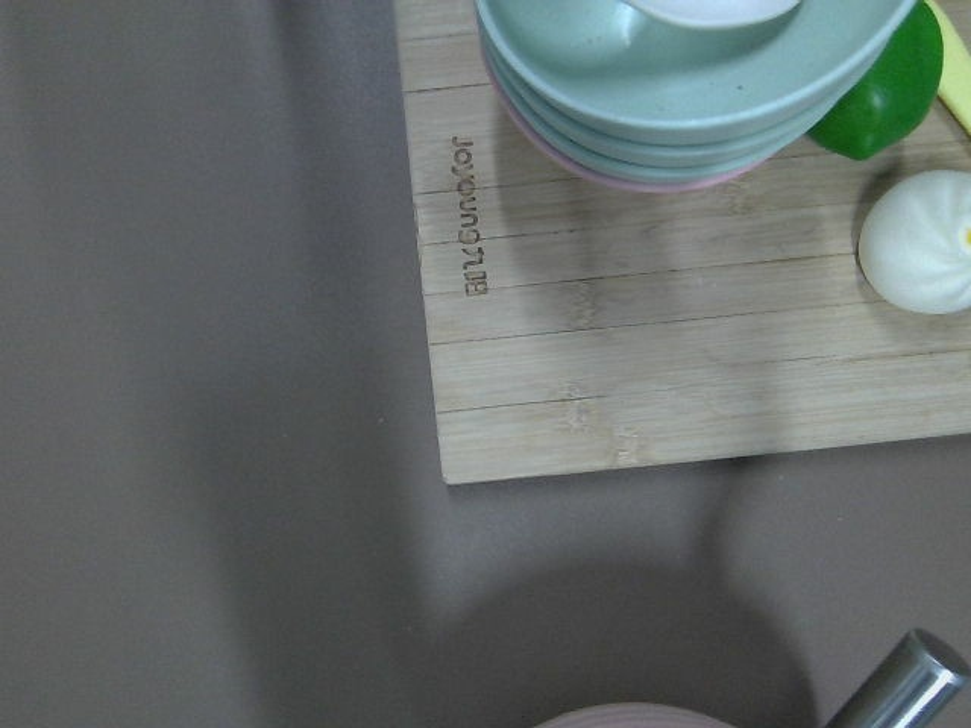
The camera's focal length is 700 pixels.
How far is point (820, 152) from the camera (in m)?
0.311
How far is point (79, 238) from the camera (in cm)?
33.1
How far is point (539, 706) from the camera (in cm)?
33.5
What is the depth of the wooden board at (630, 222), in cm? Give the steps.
Physical size ~ 20.4 cm
Opposite edges: (417, 242), (873, 200)
Size in pixels = sqrt((873 - 417)**2 + (242 - 200)**2) = 458 px
Distance = focal length * physical size / size in pixels = 700 * 20.4 / 458 = 31.2 cm
